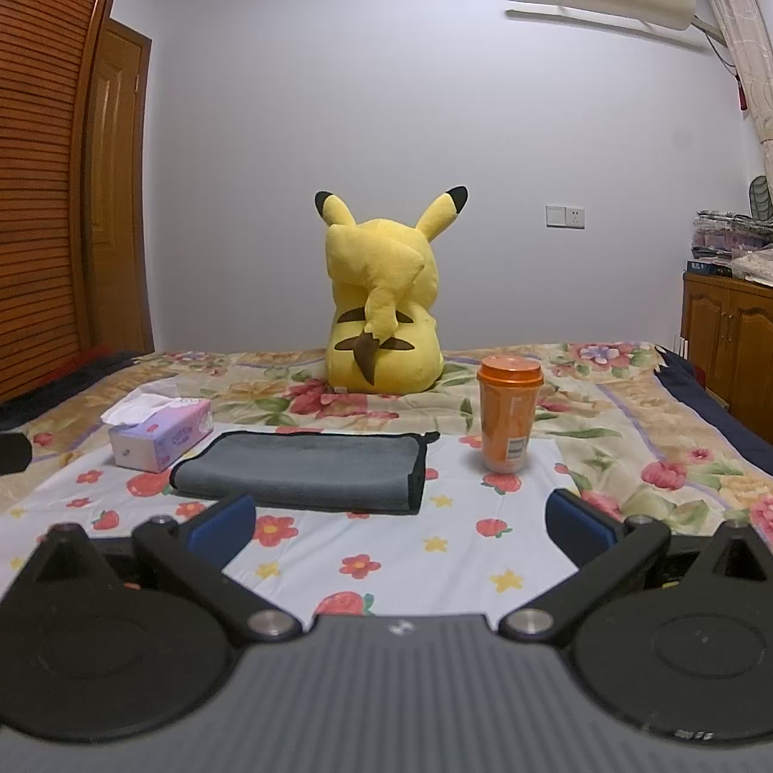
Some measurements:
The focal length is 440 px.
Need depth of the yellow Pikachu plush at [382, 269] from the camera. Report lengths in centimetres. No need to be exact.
roughly 79 cm

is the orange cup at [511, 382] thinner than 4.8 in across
yes

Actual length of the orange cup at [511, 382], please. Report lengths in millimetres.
roughly 143 mm

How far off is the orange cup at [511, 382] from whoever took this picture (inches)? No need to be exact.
roughly 19 in

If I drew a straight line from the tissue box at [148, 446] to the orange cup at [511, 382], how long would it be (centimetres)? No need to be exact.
roughly 47 cm

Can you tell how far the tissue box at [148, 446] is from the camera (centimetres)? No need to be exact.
roughly 51 cm

